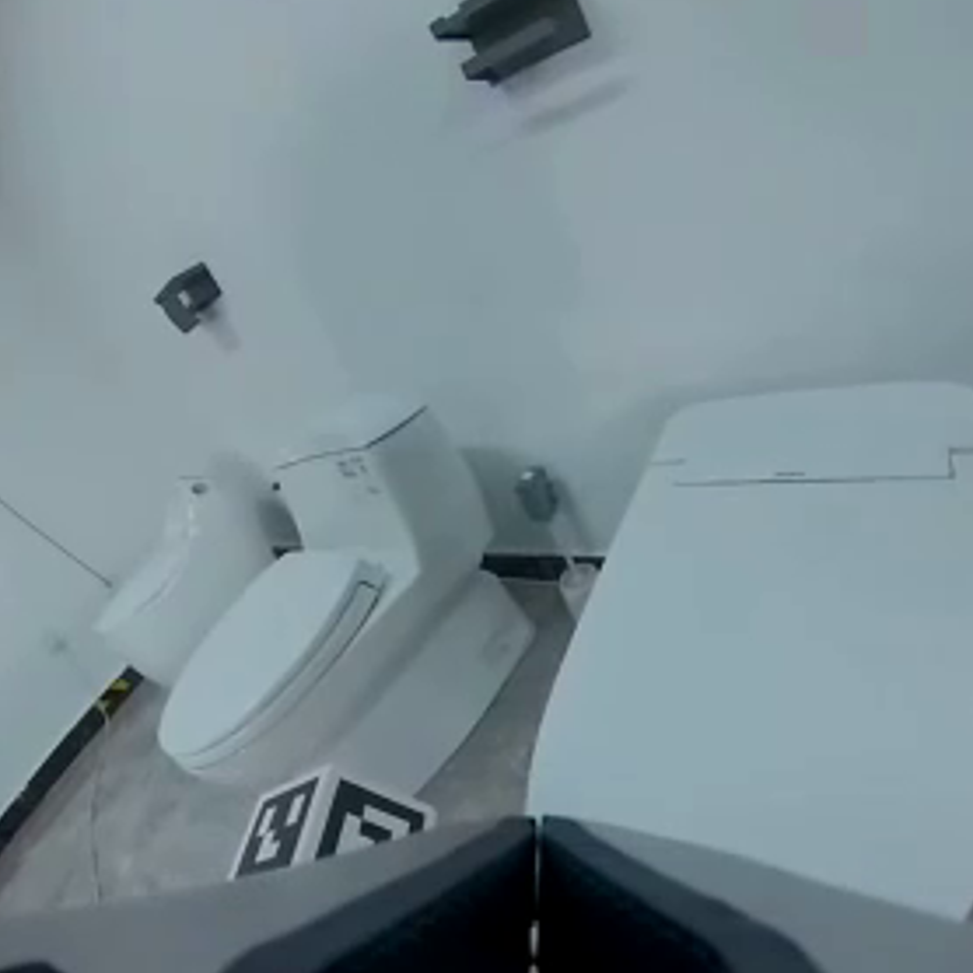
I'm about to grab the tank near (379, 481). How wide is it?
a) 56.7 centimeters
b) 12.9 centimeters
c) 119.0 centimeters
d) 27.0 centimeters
d
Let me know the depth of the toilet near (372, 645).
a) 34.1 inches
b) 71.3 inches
a
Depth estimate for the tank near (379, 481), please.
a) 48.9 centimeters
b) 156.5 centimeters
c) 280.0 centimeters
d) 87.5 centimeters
d
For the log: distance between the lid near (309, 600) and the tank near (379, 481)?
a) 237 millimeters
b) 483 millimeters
a
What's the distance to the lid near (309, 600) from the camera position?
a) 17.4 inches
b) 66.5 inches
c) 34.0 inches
c
